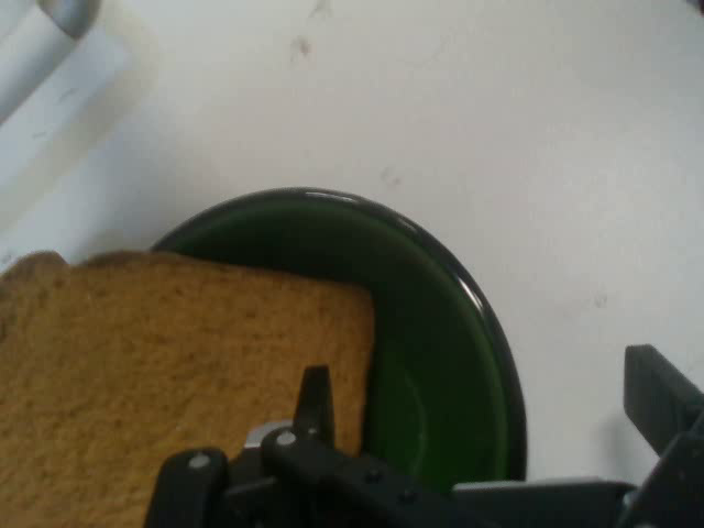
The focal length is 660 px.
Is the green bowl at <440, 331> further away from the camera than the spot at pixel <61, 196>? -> No
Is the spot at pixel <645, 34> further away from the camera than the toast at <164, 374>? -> Yes
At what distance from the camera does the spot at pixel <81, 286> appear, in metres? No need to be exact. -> 0.21 m
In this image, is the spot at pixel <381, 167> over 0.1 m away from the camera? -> Yes
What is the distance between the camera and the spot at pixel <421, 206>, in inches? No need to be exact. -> 10 in
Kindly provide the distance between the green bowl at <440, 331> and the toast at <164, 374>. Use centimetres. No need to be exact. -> 9 cm
